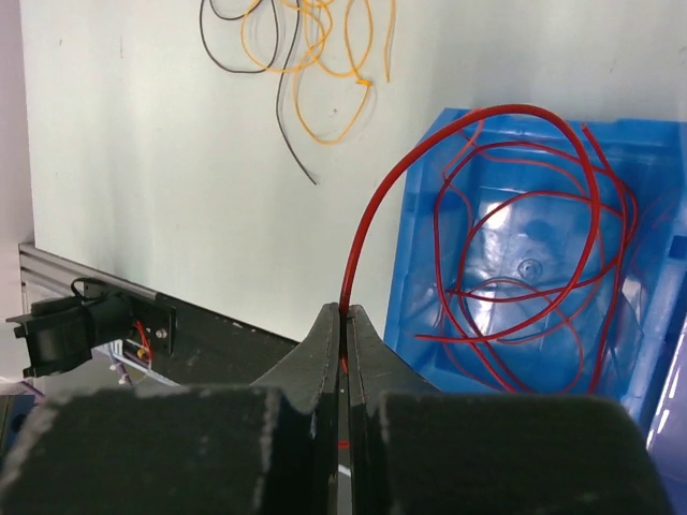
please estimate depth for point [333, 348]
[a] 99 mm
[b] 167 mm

a

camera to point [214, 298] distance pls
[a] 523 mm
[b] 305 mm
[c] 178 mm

a

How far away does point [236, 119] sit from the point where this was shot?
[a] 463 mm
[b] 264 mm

a

